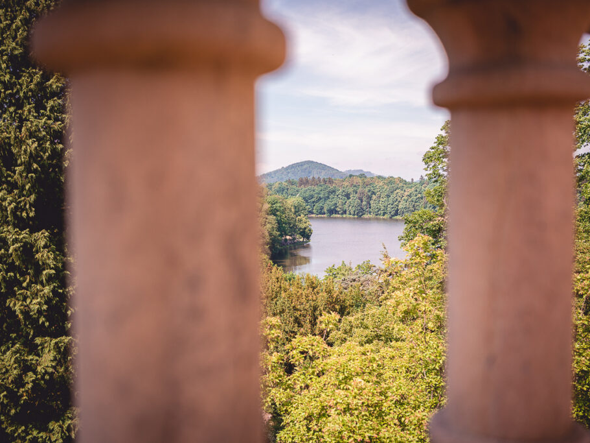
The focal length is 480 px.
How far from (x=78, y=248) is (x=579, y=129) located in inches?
936

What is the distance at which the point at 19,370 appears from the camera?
12.9m

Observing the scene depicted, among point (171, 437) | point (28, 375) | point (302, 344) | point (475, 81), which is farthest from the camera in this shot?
point (302, 344)

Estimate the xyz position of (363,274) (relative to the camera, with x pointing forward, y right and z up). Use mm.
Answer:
(45605, 6425, -4969)

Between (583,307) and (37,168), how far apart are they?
17.7 meters

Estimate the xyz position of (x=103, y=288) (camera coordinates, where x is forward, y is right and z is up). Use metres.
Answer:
(1.22, -0.49, -0.17)

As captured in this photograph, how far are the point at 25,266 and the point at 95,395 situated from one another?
14.2 m

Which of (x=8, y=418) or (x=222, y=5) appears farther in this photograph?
(x=8, y=418)

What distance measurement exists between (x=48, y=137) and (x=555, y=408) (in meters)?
14.9

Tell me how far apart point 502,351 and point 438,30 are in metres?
1.40

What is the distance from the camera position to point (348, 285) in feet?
137

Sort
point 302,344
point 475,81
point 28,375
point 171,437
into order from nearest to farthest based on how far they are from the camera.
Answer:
1. point 171,437
2. point 475,81
3. point 28,375
4. point 302,344

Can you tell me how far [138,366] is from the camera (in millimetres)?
1192

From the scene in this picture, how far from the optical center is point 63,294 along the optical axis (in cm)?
1392

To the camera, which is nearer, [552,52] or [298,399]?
[552,52]

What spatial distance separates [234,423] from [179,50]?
96 centimetres

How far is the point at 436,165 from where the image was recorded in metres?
23.5

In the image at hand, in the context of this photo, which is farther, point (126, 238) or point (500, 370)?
point (500, 370)

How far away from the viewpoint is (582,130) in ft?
68.7

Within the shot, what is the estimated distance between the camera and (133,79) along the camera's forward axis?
3.90 ft

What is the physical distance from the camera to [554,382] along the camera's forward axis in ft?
6.74

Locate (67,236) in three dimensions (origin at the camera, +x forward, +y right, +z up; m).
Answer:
(14.11, -6.76, -0.44)

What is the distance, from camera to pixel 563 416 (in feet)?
6.83
